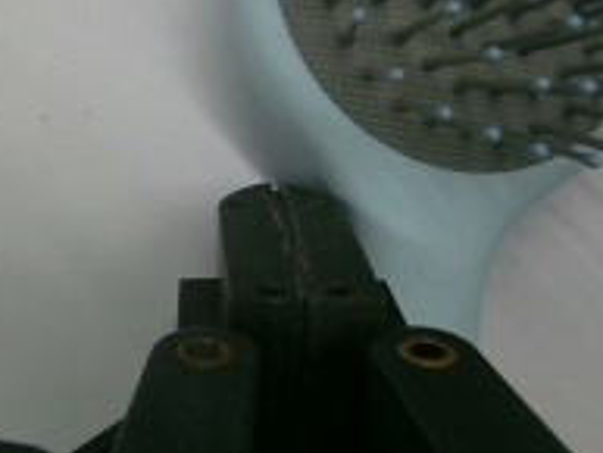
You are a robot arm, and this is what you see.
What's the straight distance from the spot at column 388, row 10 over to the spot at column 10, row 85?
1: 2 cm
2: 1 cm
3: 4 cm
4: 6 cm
4: 6 cm
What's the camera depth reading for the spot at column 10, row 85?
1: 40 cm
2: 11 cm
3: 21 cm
2: 11 cm
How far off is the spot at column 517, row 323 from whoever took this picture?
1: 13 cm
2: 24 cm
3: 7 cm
1: 13 cm
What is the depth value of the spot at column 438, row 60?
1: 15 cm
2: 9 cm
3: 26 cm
2: 9 cm
